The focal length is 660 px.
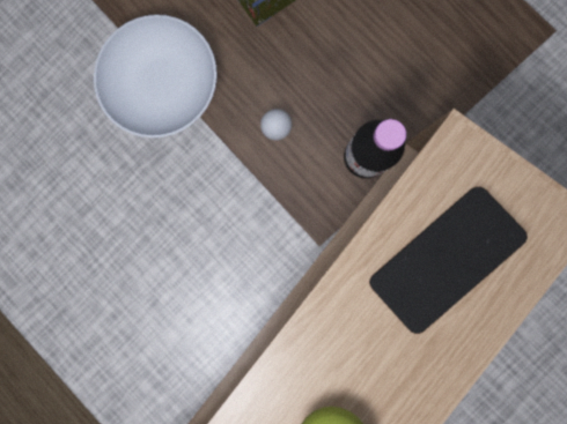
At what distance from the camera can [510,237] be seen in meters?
0.648

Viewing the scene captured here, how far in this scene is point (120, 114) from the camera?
2.936 ft

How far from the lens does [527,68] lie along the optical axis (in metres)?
0.918

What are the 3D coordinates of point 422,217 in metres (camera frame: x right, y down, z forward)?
(0.134, 0.005, 0.657)

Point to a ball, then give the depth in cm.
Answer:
[275,124], 87.5 cm

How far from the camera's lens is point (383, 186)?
91.0 cm

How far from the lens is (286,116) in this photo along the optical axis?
2.897 ft

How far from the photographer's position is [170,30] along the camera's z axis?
896 millimetres

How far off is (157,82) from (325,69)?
0.238m

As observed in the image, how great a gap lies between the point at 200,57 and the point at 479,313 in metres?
0.497

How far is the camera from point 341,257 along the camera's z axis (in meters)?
0.658

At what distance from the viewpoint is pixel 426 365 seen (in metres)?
0.655

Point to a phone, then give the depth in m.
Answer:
(448,259), 0.648 m

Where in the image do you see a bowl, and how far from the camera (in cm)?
[154, 76], 91.7 cm

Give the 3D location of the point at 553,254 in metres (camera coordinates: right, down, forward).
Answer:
(0.253, 0.039, 0.655)
